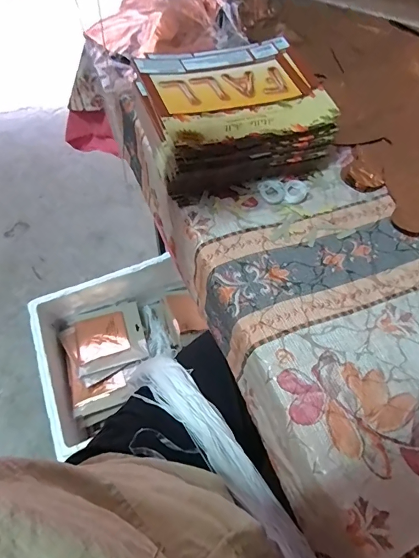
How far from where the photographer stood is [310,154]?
452 millimetres

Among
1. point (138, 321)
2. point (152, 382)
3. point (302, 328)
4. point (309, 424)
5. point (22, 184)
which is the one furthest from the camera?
point (22, 184)

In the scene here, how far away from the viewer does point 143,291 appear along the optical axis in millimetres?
1019

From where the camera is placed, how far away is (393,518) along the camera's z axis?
0.960ft

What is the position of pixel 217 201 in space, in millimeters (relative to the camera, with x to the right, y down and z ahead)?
(9, -89, 441)

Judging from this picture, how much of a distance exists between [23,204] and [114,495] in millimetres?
1279

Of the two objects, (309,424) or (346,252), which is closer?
(309,424)

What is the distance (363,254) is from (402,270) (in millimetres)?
45

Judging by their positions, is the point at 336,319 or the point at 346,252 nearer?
the point at 336,319

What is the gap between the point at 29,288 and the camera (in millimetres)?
1201

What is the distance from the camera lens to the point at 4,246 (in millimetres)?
1269

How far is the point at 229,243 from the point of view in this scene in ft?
1.357

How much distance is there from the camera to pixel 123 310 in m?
0.994

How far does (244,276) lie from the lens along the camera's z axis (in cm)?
39.4

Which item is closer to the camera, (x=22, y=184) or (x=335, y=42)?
(x=335, y=42)

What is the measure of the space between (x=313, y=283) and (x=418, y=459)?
18.0 cm

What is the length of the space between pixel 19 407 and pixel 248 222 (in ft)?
2.929

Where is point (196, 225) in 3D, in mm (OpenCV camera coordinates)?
(-15, -60, 423)

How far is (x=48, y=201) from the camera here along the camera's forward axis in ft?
4.488

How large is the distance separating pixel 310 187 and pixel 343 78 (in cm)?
20.9

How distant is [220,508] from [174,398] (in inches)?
6.76

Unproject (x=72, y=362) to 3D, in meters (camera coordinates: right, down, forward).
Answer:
(-0.321, 0.197, 0.894)

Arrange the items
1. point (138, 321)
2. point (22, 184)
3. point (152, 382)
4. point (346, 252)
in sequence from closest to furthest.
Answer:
point (346, 252) < point (152, 382) < point (138, 321) < point (22, 184)
